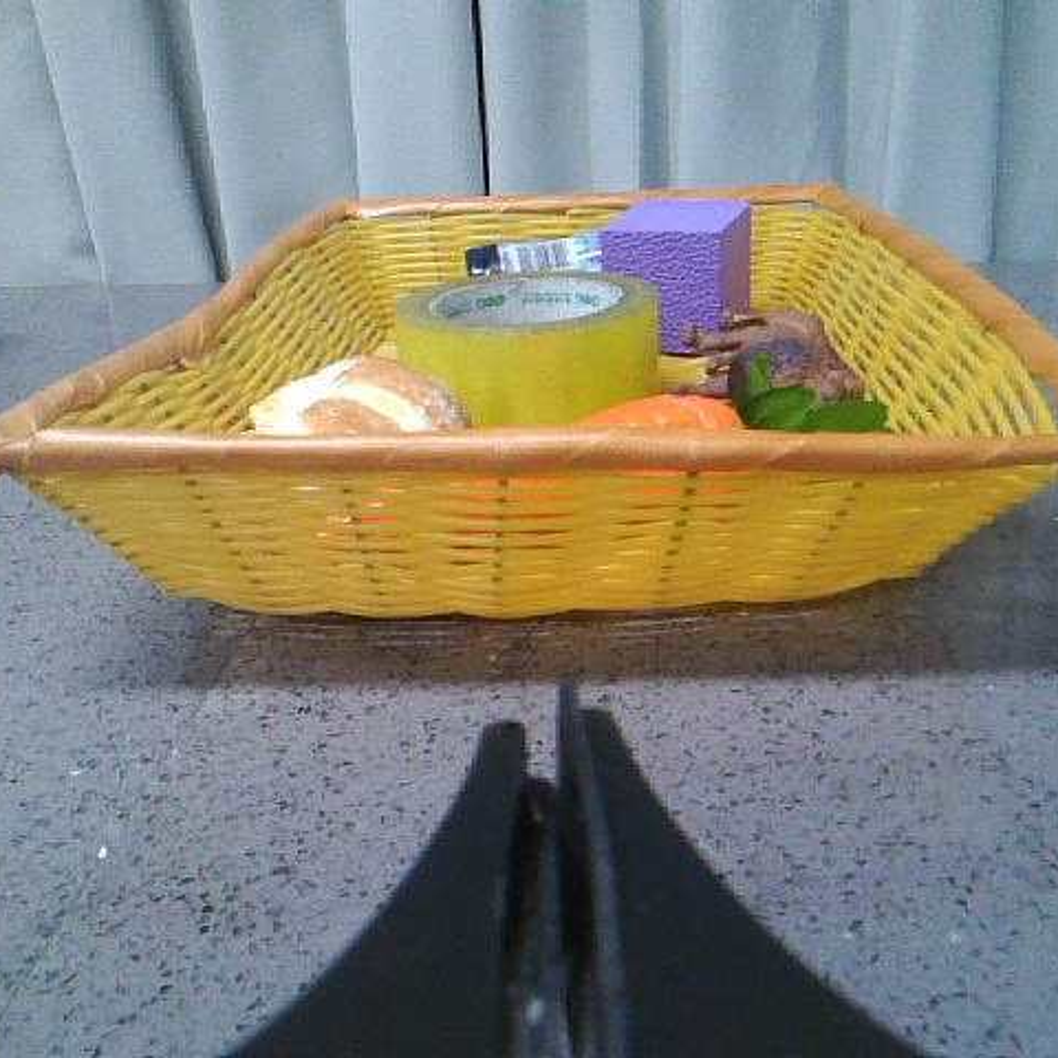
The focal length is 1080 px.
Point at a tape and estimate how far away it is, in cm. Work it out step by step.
Pixel: (527, 344)
Endpoints: (399, 354), (658, 342)
Span in the image = √((658 − 399)² + (354 − 342)²) = 259 px
True span ≈ 10.4 cm
Distance = focal length × true span ÷ span in the image = 1080 × 10.4 ÷ 259 = 43.4 cm
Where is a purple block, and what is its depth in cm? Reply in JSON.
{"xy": [682, 252], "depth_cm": 50.7}
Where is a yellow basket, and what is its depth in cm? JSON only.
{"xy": [538, 541], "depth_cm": 27.4}
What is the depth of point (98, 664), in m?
0.32
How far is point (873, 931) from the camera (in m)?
0.21
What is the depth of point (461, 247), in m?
0.60
